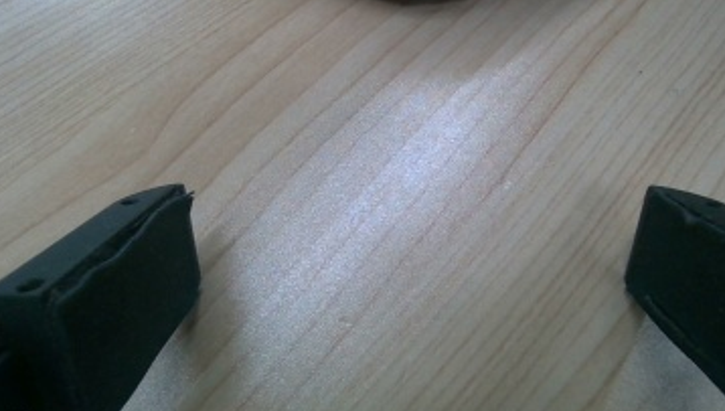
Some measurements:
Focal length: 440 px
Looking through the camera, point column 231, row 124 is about 4 in away.
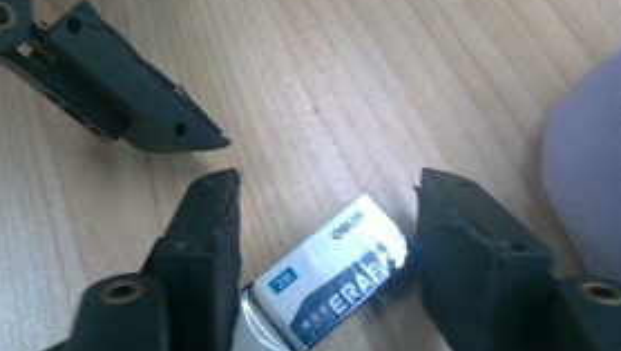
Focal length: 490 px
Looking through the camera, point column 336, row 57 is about 5 in away.
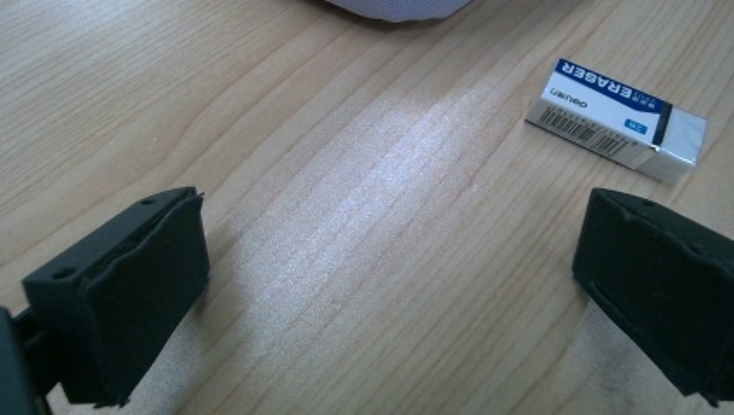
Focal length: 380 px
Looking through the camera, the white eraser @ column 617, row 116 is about 4 in away.
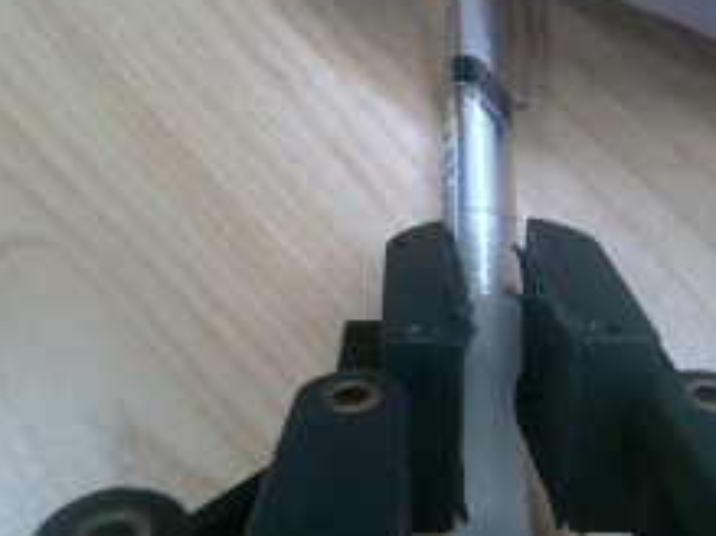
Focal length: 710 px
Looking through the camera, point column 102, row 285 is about 5 in away.
